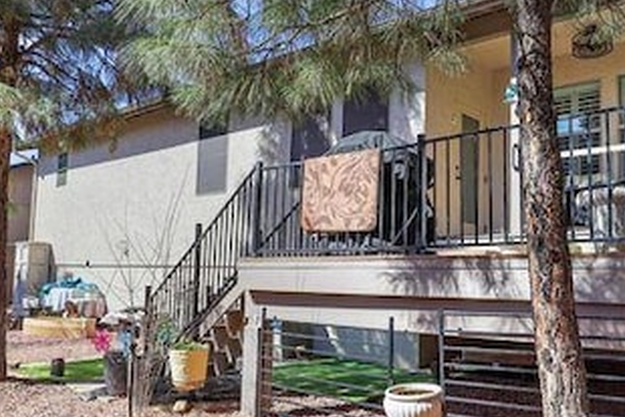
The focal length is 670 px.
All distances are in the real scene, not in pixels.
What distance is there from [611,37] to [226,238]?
514cm

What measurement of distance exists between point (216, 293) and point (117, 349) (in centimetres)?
175

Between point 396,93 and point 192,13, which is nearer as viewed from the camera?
point 192,13

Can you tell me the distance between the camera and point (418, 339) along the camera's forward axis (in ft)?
30.2

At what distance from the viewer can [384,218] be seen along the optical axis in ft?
20.3

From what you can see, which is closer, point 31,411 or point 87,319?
point 31,411

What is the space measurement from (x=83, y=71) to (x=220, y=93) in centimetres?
490

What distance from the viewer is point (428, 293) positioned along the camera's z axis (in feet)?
17.7

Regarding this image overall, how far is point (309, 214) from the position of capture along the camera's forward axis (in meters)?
6.53

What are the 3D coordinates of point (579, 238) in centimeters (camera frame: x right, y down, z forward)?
(198, 22, 486)

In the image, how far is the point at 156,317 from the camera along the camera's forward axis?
7380 mm

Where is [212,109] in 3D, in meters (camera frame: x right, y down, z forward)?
(-0.73, -0.73, 4.93)

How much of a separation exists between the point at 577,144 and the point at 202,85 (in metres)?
5.15

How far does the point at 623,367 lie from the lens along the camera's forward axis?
7934 millimetres

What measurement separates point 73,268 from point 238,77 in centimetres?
1301

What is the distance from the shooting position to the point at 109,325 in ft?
36.7

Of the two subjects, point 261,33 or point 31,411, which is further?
point 31,411

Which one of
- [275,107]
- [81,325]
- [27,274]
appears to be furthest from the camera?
[27,274]

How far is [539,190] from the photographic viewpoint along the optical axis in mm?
3393

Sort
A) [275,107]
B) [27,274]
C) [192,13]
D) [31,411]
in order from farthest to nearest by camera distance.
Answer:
[27,274] > [31,411] > [275,107] > [192,13]

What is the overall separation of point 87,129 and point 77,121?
0.56 ft

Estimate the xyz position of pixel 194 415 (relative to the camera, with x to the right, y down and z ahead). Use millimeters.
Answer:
(-1218, 2154, 7005)

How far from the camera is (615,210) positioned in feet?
16.6
